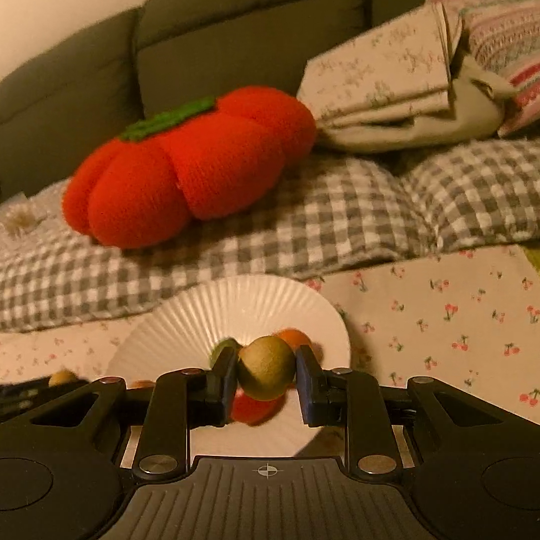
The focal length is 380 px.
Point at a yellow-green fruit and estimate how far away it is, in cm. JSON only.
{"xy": [266, 363], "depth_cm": 12.8}
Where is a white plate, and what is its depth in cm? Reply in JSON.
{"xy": [249, 307], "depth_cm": 33.8}
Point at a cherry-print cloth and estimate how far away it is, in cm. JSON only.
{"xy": [475, 320], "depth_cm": 27.4}
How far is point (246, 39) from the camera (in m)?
0.714
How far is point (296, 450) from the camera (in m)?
0.203
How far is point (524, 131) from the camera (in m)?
0.398
